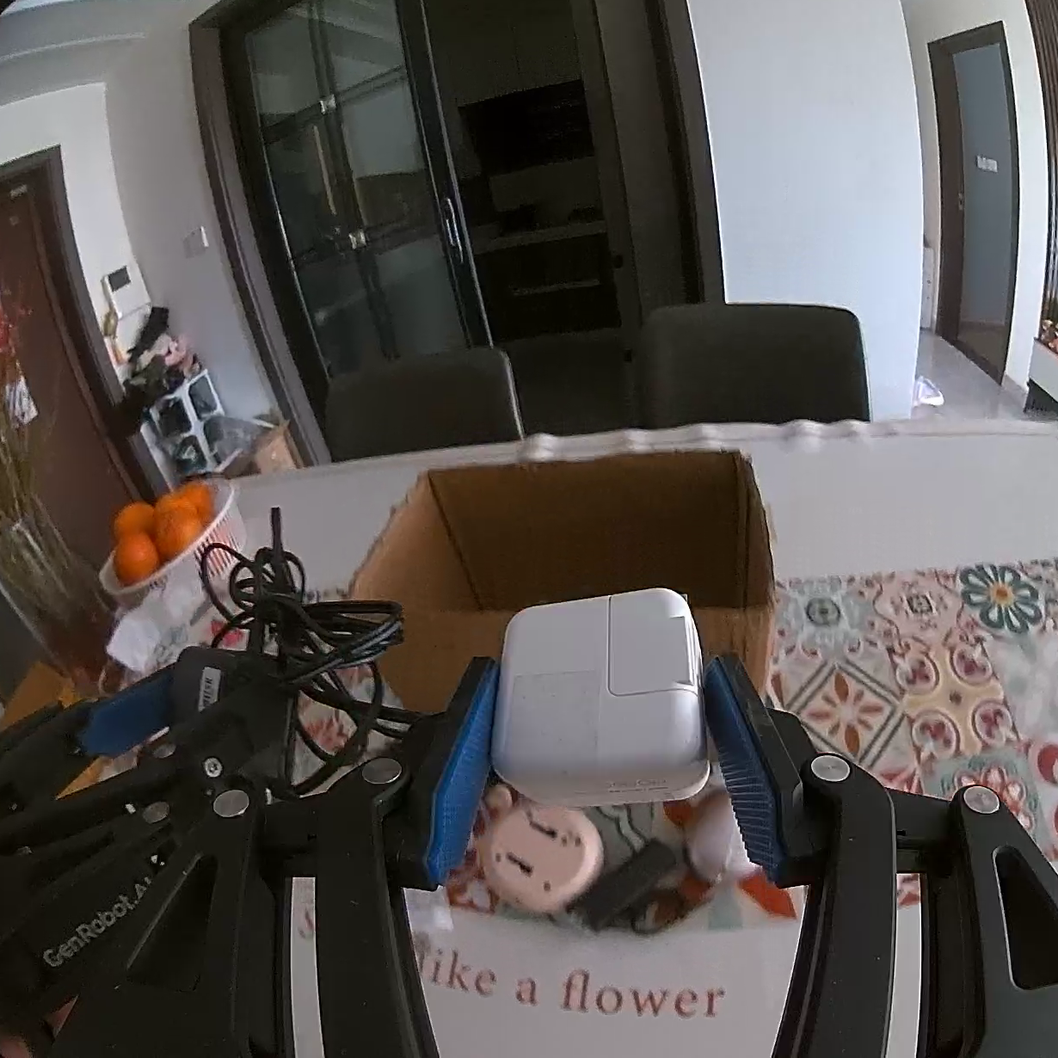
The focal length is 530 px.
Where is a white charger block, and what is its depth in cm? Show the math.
Pixel: (601, 702)
Endpoints: (497, 705), (701, 692)
Span in pixels = sqrt((701 - 497)^2 + (705 - 692)^2) = 204 px
Real span ≈ 4.2 cm
Depth = focal length * real span / span in pixels = 530 * 4.2 / 204 = 10.9 cm
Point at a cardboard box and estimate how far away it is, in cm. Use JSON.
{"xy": [476, 547], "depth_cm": 41.2}
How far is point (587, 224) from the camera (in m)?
2.897
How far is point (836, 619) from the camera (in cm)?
40.5
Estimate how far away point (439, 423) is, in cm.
78.5
